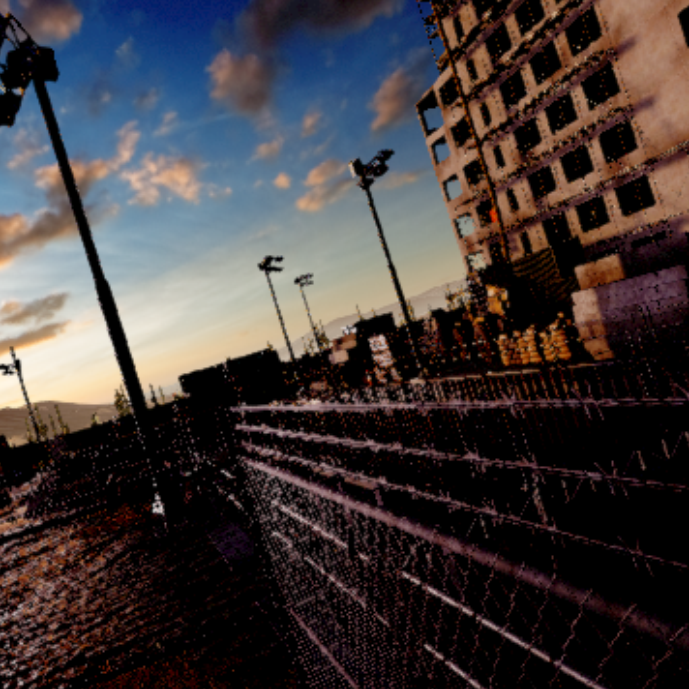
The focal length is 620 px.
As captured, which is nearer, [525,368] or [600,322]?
[600,322]

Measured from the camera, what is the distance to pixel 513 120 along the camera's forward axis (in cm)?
5462

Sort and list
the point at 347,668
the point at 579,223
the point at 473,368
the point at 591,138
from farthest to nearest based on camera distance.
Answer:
the point at 579,223, the point at 591,138, the point at 473,368, the point at 347,668

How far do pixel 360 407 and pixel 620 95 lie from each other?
4976cm

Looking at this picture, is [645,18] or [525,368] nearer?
[525,368]

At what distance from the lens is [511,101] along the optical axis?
55865 mm

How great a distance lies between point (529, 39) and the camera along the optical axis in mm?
48331

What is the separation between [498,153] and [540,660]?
51.4m

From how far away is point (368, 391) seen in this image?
119ft

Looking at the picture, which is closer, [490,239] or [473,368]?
[473,368]

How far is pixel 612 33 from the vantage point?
44293 millimetres

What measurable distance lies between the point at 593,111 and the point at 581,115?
34.6 inches

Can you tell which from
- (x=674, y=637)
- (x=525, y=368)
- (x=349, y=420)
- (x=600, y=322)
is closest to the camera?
(x=674, y=637)

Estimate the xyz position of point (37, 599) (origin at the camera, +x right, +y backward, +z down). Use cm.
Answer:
(-586, -1103, 486)

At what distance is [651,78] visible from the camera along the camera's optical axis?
140ft

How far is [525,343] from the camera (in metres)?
23.9

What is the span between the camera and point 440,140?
220 feet

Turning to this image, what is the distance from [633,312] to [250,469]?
1661 centimetres

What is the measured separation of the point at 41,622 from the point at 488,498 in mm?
7461

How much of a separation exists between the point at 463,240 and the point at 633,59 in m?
24.6

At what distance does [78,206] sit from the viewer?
13.3 m

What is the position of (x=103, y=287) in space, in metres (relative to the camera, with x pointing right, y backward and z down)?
(-5.40, -13.26, -1.26)

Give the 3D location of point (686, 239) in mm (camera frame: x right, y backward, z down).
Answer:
(8728, -17403, -2703)
